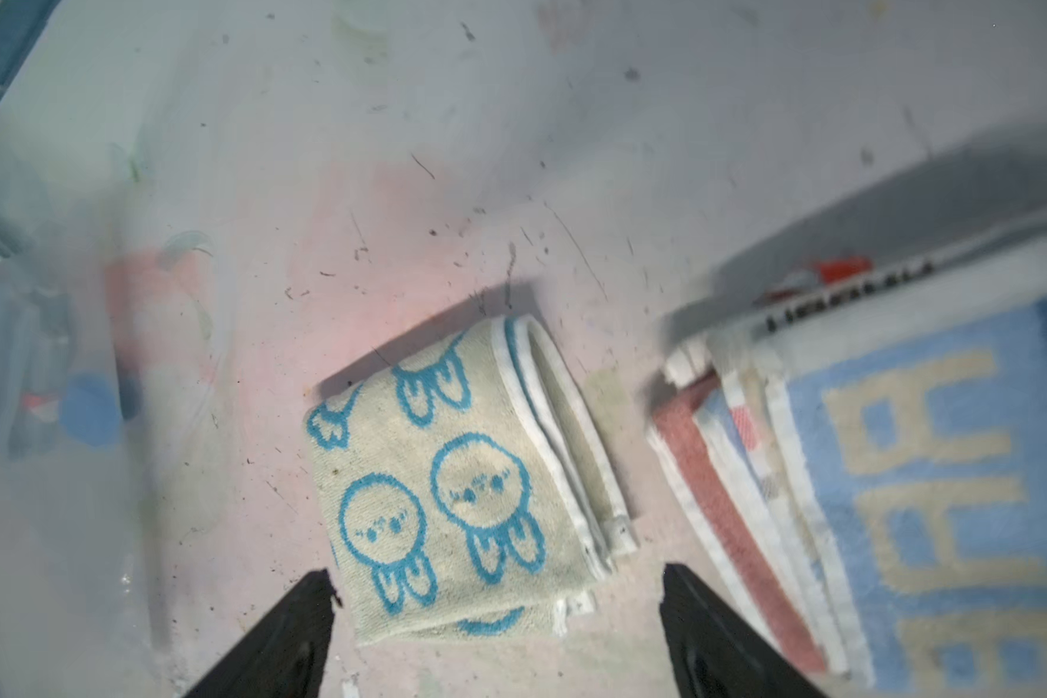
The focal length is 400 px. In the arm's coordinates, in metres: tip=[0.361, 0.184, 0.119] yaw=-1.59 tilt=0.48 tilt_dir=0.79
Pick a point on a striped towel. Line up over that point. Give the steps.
Striped towel: at (895, 481)
Going straight down, the gripper lands at: (558, 456)
Gap right in the picture ≈ 0.116 m
Gap up in the picture ≈ 0.006 m, after correcting for the viewing angle (in raw pixels, the point is below the landing spot)
Picture right, in the arm's axes = (cos(yaw), sin(yaw)) = (cos(-1.59), sin(-1.59)) = (-0.019, -1.000)
Picture up, in the arm's axes = (-sin(yaw), cos(yaw)) = (1.000, -0.019)
Move = gap right · picture right + gap up · picture up = 0.116 · (-0.019, -1.000) + 0.006 · (1.000, -0.019) = (0.004, -0.116) m
New position = tip + move = (0.361, 0.184) + (0.004, -0.116) = (0.365, 0.068) m
Distance to move = √(0.004² + (-0.116)²) = 0.116 m
Lined up before the move (within 0.02 m)? 0.116 ≥ 0.02, so no
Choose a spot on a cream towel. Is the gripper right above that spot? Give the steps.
Cream towel: at (454, 481)
Going straight down, the gripper lands at: (558, 456)
Gap right in the picture ≈ -0.049 m
Gap up in the picture ≈ -0.019 m
Picture right, in the arm's axes = (cos(yaw), sin(yaw)) = (cos(-1.59), sin(-1.59)) = (-0.019, -1.000)
Picture up, in the arm's axes = (-sin(yaw), cos(yaw)) = (1.000, -0.019)
Move = gap right · picture right + gap up · picture up = -0.049 · (-0.019, -1.000) + (-0.019) · (1.000, -0.019) = (-0.018, 0.049) m
New position = tip + move = (0.361, 0.184) + (-0.018, 0.049) = (0.343, 0.233) m
Distance to move = √((-0.018)² + 0.049²) = 0.052 m
Lined up (within 0.02 m)? 0.052 ≥ 0.02, so no
